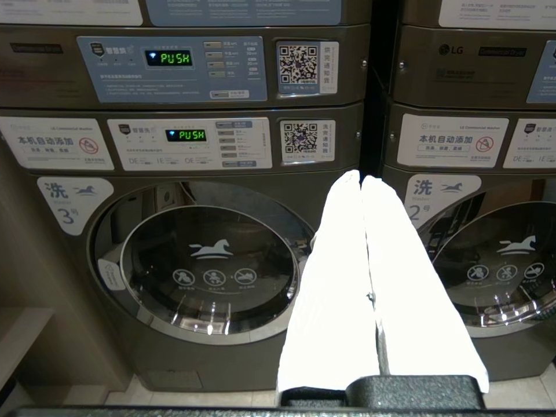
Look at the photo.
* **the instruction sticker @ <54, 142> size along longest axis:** 18cm
